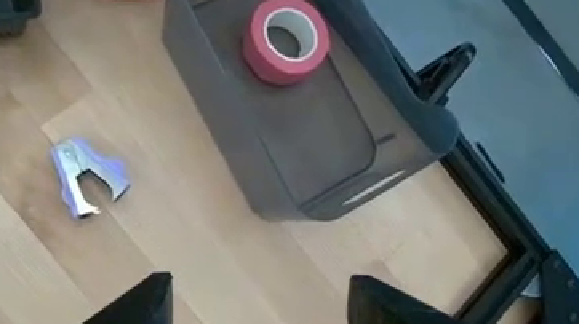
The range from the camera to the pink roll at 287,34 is 42.3 centimetres.
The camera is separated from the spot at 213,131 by 38.1 centimetres.
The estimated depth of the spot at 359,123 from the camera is 44.0 centimetres.
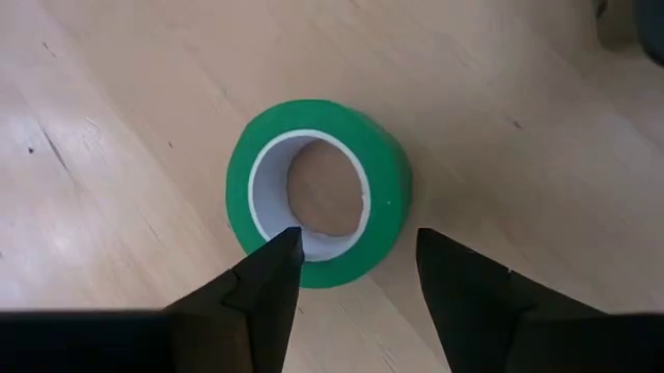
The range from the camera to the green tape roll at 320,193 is 12.7 centimetres.
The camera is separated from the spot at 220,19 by 13.3 centimetres.
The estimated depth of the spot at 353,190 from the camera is 12.3 centimetres.
